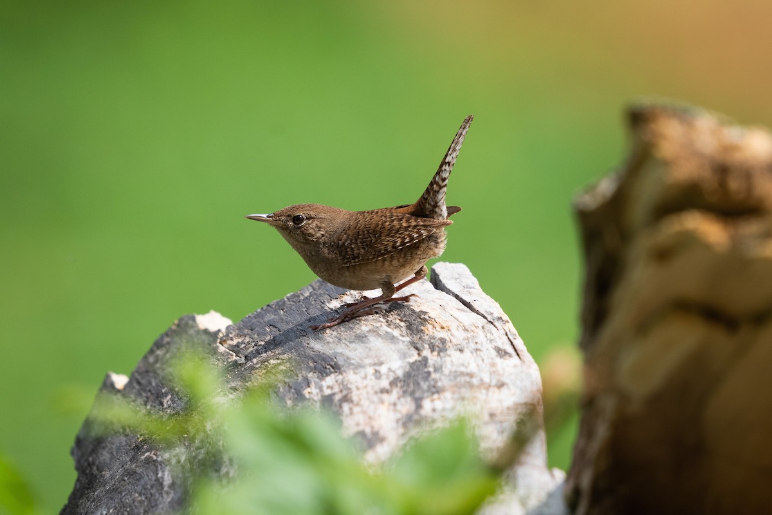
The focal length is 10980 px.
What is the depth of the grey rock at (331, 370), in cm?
405.0
